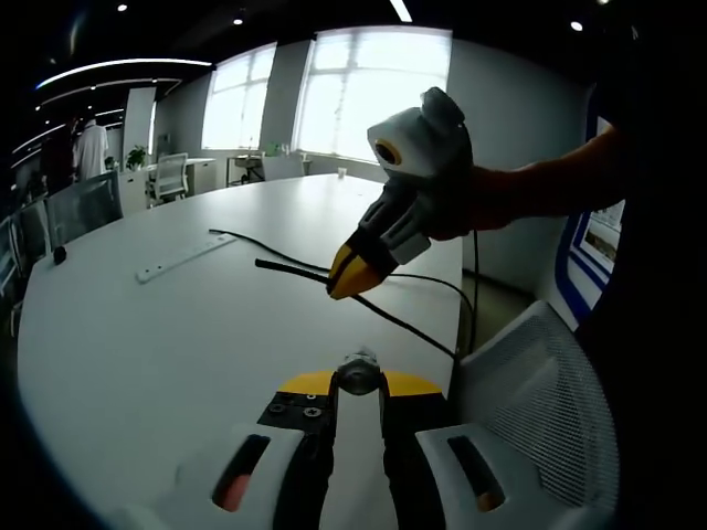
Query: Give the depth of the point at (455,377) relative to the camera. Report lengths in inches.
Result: The depth is 11.8 in.
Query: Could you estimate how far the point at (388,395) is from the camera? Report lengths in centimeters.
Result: Around 8.6 cm.
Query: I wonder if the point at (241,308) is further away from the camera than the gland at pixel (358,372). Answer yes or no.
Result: Yes
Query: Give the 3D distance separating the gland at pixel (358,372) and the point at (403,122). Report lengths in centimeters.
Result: Roughly 17.3 cm.
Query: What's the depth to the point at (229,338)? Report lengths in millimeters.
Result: Approximately 291 mm.
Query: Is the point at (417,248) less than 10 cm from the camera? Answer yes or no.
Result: No
